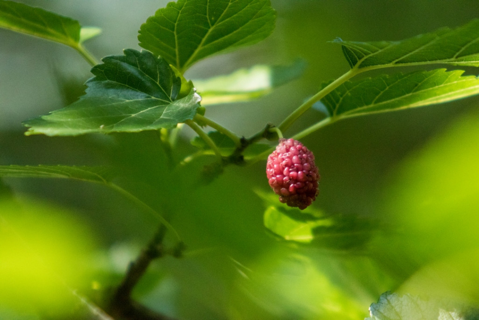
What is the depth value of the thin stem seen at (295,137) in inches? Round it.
8
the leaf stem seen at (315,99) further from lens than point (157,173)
yes
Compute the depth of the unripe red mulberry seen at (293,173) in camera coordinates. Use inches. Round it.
6
